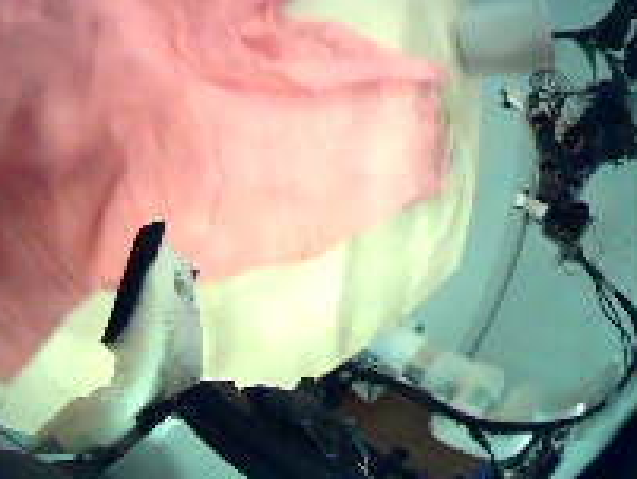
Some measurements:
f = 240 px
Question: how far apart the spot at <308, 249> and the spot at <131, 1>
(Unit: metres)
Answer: 0.236

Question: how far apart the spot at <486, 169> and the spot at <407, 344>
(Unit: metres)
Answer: 0.850

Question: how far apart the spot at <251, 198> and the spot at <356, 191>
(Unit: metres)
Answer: 0.116

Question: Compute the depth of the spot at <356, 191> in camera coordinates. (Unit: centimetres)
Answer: 24.8

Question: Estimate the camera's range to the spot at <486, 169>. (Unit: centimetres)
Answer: 93.2

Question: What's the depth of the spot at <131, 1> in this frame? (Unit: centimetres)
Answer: 6.6

